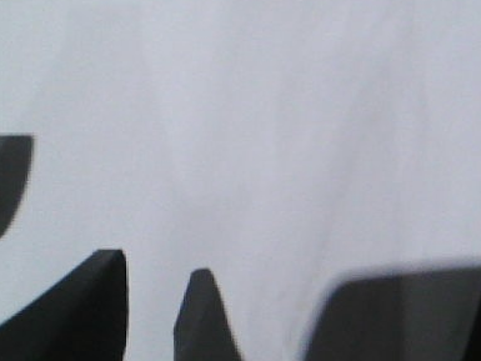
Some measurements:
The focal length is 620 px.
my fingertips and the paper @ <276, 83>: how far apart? Around 6.6 centimetres.
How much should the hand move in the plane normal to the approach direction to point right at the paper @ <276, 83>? Left: 0.3 centimetres, then up: 2.5 centimetres.
